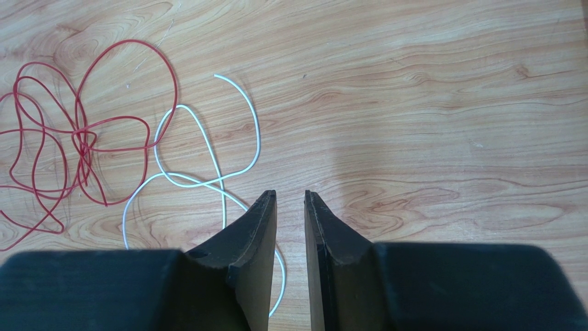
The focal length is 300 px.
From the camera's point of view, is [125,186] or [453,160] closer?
[453,160]

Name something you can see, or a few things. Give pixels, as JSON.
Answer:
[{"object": "white cable", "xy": [218, 171]}, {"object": "red cable", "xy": [76, 131]}]

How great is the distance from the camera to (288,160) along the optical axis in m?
0.216

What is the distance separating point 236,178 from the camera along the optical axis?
0.232 metres

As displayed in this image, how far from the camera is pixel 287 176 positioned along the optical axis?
21.8 cm

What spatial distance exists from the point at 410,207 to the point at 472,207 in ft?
0.115

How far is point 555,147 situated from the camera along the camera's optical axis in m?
0.163

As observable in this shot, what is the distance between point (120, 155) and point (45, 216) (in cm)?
10.1

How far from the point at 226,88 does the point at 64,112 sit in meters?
0.187

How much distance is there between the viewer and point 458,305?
3.0cm

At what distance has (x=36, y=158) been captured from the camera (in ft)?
1.039

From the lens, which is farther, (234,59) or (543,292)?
(234,59)

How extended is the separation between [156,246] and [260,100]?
16.2 cm

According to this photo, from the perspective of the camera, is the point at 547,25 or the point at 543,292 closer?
the point at 543,292

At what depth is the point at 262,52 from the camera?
21.7cm

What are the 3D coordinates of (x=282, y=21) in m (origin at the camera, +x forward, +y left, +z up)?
(0.211, 0.005, 0.102)

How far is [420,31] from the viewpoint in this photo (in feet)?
0.594

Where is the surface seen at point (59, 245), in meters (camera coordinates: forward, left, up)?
(0.311, 0.245, -0.086)
